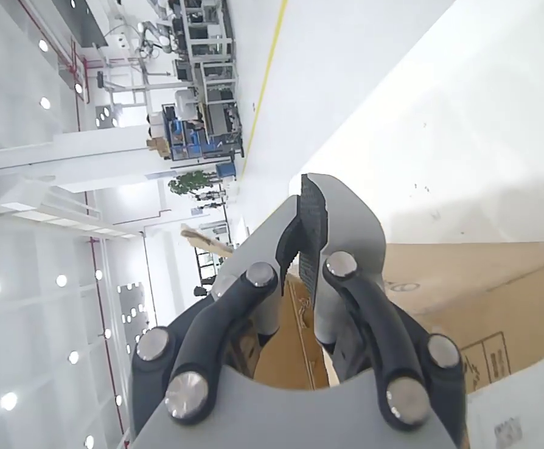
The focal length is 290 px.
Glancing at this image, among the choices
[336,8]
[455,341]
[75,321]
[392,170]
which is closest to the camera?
[455,341]

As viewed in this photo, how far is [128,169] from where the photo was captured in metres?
6.343

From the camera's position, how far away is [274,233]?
0.350 feet

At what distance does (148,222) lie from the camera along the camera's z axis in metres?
7.962

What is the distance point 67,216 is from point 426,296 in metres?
8.197

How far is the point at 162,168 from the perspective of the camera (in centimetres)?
644.0

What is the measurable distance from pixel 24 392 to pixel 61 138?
470.9 cm

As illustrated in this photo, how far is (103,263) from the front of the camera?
8034mm

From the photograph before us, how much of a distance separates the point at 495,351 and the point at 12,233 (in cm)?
795.0

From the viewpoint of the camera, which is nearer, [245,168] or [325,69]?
[325,69]

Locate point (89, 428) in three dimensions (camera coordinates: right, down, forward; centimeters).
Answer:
(-386.7, 431.1, 668.0)

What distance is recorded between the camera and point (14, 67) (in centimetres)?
578.7

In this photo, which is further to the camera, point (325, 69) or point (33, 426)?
point (33, 426)

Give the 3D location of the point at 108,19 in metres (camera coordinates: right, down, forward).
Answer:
(-3.524, -4.337, 6.022)

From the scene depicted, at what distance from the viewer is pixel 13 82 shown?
5.892 m

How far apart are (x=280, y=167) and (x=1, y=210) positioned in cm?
568.1

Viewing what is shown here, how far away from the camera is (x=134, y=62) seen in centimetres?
527.8

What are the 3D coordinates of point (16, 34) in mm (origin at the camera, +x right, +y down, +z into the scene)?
(-5058, -3683, 5568)

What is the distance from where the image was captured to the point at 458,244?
0.899 ft

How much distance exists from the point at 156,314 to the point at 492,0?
28.568ft

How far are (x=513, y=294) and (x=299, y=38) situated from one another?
2372 millimetres

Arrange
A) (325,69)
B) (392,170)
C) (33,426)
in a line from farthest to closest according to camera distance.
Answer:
(33,426)
(325,69)
(392,170)

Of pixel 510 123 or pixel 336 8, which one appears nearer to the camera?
pixel 510 123
